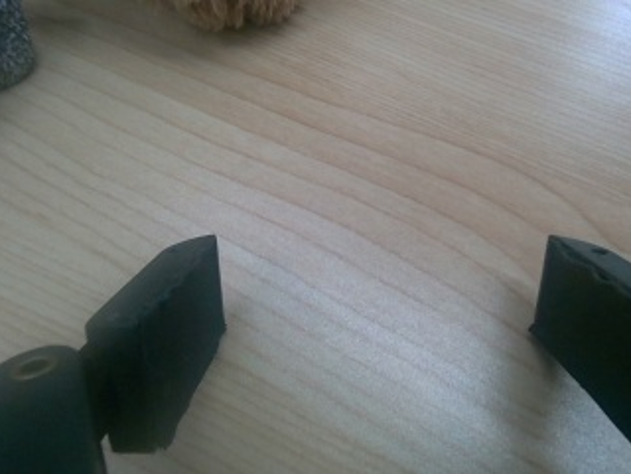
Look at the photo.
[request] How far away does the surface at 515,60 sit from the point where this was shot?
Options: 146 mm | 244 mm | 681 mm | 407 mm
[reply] 146 mm
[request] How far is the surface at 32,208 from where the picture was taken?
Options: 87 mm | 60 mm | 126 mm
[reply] 126 mm
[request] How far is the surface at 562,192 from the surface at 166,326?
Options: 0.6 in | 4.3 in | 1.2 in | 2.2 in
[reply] 4.3 in
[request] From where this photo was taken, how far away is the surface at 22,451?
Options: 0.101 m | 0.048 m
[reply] 0.048 m
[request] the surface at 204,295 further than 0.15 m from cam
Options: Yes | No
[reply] No
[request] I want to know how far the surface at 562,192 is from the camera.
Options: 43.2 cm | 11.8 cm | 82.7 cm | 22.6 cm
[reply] 11.8 cm
